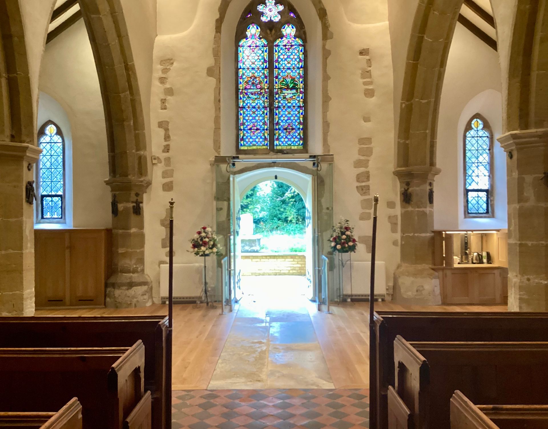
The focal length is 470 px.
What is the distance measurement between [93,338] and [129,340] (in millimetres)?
220

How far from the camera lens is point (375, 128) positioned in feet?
25.9

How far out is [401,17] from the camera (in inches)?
288

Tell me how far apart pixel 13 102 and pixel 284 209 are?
13.1 metres

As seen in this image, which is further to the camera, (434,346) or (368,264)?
(368,264)

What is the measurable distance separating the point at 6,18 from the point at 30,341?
3.09 m

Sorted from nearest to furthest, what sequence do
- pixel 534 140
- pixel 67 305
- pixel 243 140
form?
pixel 534 140
pixel 67 305
pixel 243 140

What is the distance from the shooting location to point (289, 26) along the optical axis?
8.83 meters

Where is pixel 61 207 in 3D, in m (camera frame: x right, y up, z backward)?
(-3.81, 0.13, -8.40)

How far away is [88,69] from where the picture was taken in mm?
8102

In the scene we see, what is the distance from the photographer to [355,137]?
312 inches

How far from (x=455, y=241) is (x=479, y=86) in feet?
8.97

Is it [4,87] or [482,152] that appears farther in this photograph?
[482,152]

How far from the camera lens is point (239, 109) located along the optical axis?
8758 mm

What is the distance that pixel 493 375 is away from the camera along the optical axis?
229cm

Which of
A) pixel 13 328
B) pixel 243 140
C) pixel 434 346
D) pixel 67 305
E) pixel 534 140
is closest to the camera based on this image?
pixel 434 346

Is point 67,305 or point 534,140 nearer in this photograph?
point 534,140

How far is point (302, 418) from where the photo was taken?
3307 millimetres

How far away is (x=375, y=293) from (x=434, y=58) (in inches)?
145

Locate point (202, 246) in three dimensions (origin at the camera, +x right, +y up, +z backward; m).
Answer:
(-1.12, -0.50, -7.39)

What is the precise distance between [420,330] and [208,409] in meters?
1.70

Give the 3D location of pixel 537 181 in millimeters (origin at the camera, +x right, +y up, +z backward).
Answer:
(2419, 300, -4301)

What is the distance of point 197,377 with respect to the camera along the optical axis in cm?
421
